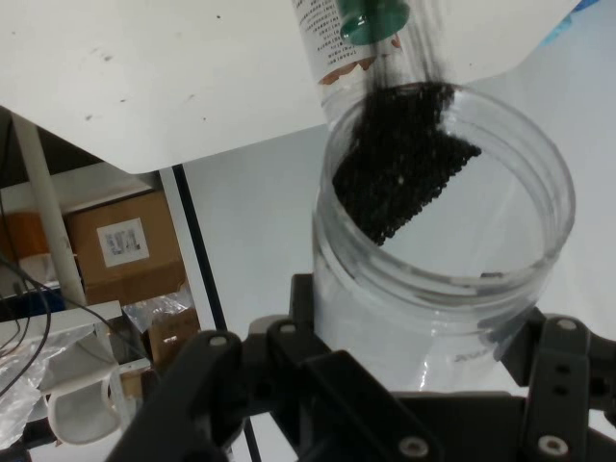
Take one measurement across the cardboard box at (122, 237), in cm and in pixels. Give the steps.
Actual span: about 23.0 cm
Opposite edges: (114, 203), (139, 300)
Apparent span = sqrt((139 - 114)^2 + (300 - 203)^2) = 100 px
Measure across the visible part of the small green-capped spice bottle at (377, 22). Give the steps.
Actual span: about 3.3 cm
Opposite edges: (342, 22), (405, 22)
Apparent span = 405 - 342 = 63 px
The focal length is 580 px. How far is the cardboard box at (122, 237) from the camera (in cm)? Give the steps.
Distance = focal length * actual span / apparent span = 580 * 23.0 / 100 = 133.4 cm
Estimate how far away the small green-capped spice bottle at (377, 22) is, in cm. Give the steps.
Distance = focal length * actual span / apparent span = 580 * 3.3 / 63 = 30.4 cm
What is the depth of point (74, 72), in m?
0.481
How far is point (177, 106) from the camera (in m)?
0.623
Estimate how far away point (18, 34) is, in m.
0.401
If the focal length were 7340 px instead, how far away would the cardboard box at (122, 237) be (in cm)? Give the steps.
Distance = focal length * actual span / apparent span = 7340 * 23.0 / 100 = 1688.2 cm
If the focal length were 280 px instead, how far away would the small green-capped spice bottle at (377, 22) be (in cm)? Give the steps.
Distance = focal length * actual span / apparent span = 280 * 3.3 / 63 = 14.7 cm
